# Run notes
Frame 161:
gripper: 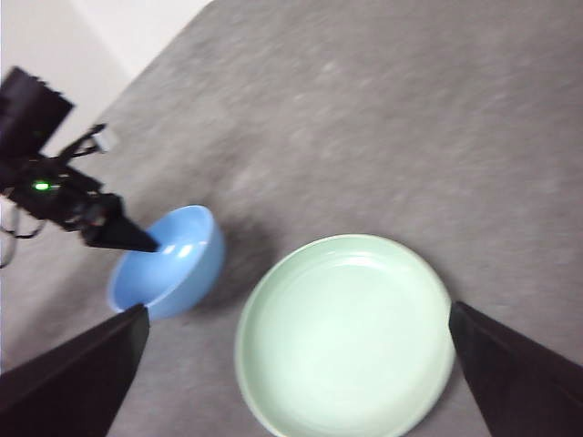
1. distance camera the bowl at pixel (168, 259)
roughly 487 mm
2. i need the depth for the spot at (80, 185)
roughly 408 mm
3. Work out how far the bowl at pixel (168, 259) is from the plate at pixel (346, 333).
roughly 230 mm
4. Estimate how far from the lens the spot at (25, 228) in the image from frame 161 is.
roughly 676 mm
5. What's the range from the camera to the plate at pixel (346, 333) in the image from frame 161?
roughly 390 mm
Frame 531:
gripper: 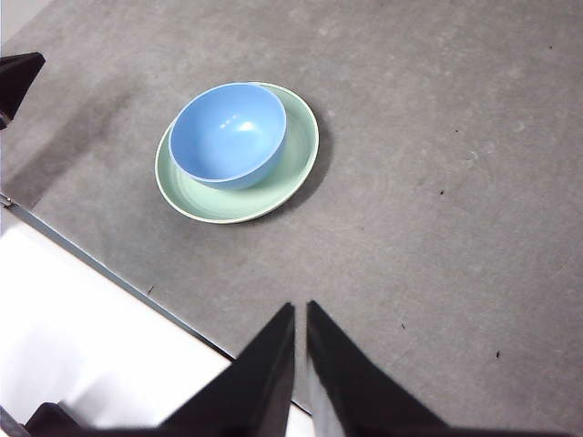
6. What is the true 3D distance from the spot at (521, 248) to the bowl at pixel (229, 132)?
roughly 345 mm
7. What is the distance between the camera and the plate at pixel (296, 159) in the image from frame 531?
roughly 480 mm
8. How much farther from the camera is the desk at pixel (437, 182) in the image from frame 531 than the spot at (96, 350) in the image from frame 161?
345 mm
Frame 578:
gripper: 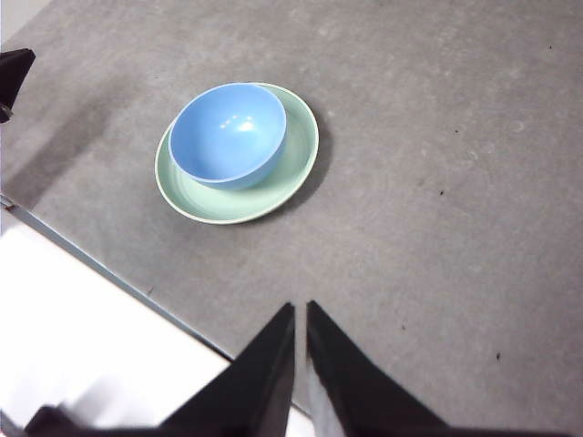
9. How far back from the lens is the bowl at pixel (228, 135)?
roughly 504 mm
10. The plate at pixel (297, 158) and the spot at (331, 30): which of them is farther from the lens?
the spot at (331, 30)
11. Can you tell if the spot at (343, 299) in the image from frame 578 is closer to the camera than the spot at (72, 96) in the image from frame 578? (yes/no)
yes
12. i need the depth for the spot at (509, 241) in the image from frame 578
roughly 399 mm
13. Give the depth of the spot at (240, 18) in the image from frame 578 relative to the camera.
roughly 626 mm
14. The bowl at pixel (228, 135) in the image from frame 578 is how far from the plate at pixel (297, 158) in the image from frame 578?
roughly 94 mm
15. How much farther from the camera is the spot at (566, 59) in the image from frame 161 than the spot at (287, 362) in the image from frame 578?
390 mm
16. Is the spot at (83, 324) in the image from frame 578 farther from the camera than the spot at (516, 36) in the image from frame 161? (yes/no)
no
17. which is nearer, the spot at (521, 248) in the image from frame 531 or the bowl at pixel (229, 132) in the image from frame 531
the spot at (521, 248) in the image from frame 531
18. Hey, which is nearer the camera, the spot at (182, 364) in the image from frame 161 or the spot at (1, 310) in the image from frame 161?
the spot at (182, 364) in the image from frame 161
